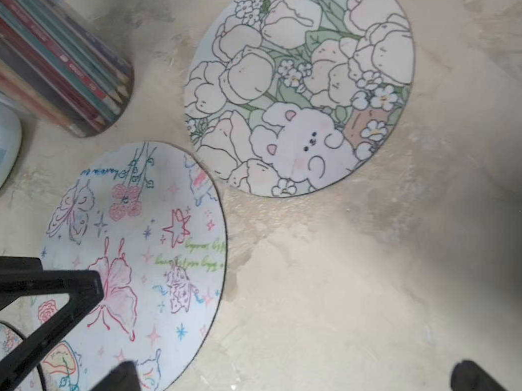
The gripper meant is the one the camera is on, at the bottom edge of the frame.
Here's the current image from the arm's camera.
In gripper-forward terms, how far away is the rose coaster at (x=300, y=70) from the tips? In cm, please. 20.6 centimetres
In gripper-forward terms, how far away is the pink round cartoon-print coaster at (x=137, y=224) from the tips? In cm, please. 16.2 centimetres
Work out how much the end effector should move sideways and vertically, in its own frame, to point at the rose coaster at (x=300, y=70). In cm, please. Right by 0.1 centimetres, then up by 5.2 centimetres
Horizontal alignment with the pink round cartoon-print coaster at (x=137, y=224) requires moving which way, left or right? Left
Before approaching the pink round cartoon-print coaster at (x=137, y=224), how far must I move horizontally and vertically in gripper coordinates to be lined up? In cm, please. Left by 12.6 centimetres, then down by 5.0 centimetres
